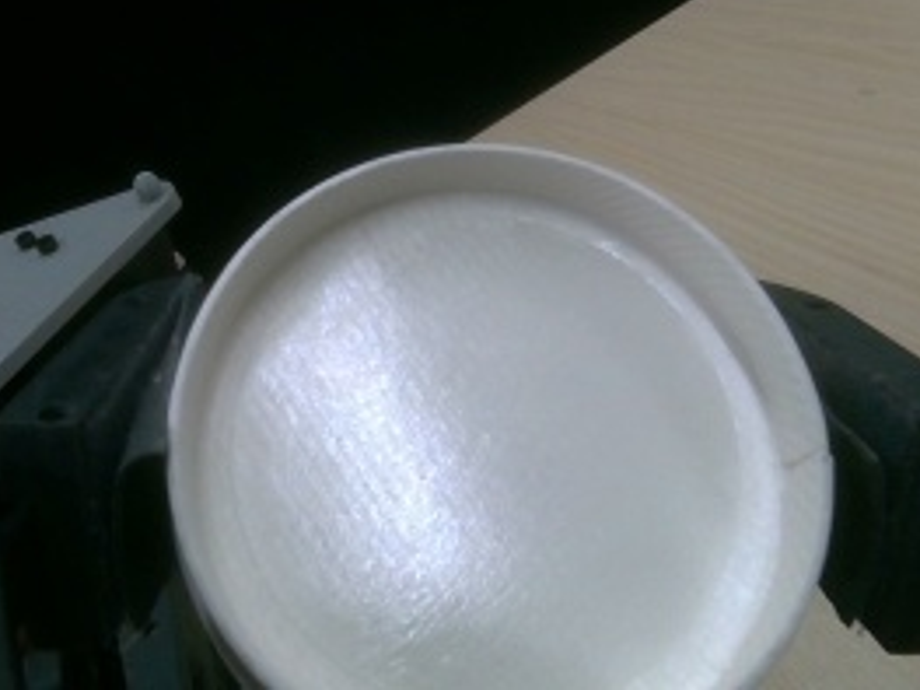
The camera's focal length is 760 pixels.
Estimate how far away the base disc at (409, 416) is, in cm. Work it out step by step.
Real size: about 6.3 cm
Opposite edges: (169, 416), (820, 416)
Apparent size = 820 - 169 = 651 px
Distance from the camera = focal length * real size / apparent size = 760 * 6.3 / 651 = 7.4 cm
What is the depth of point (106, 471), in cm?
6.9
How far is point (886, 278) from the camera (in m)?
0.292
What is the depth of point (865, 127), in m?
0.364
